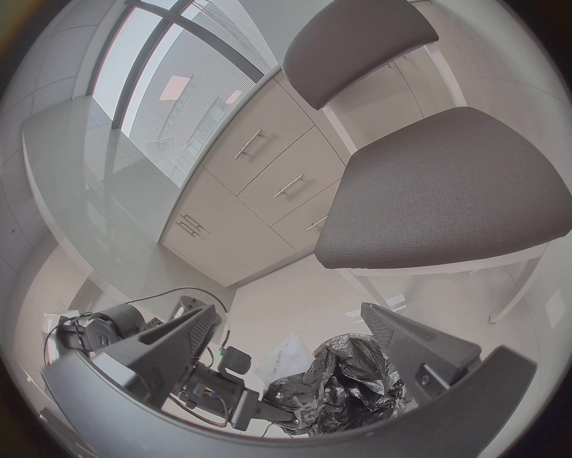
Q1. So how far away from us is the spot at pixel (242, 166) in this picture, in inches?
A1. Close to 23.1in.

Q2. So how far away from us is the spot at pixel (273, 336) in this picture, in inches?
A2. Close to 27.7in.

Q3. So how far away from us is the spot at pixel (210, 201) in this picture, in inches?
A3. Close to 27.9in.

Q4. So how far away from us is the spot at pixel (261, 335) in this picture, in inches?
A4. Close to 30.0in.

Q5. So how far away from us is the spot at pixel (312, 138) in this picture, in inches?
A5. Close to 19.5in.

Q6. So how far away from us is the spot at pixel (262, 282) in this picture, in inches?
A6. Close to 43.8in.

